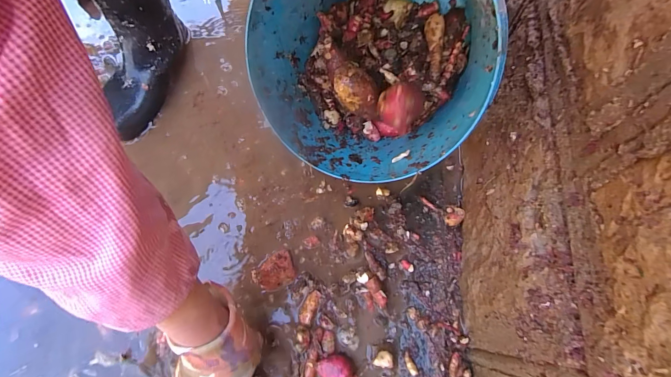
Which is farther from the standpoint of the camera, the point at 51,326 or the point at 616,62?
the point at 51,326

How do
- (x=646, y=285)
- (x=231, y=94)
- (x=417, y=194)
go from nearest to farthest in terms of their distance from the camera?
(x=646, y=285)
(x=417, y=194)
(x=231, y=94)

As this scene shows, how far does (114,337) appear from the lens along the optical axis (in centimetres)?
39.8

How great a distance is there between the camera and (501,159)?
37.7cm

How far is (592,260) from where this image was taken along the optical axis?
23.7 cm

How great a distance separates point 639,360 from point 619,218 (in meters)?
0.087

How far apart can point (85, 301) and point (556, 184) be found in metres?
0.382

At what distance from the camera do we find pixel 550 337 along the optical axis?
25.5 centimetres

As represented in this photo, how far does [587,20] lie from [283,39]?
30.2 cm

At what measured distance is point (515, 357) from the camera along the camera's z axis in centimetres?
29.7

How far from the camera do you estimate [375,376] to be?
38.4 centimetres

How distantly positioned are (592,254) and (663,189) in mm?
75

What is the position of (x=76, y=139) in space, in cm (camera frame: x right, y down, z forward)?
(-13.0, -2.5, 15.6)

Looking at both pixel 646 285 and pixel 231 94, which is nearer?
pixel 646 285

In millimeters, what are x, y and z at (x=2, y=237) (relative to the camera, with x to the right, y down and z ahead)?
(-166, 24, 152)

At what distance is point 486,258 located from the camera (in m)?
0.355

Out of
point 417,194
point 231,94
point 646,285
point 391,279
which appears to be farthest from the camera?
point 231,94

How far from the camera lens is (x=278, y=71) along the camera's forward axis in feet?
1.277

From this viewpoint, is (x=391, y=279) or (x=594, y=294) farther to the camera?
(x=391, y=279)

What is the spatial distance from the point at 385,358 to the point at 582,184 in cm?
27.6

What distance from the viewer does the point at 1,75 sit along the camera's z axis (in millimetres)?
127

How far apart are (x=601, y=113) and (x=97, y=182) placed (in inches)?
13.29

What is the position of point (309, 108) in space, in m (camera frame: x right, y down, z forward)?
(-0.036, -0.110, 0.432)
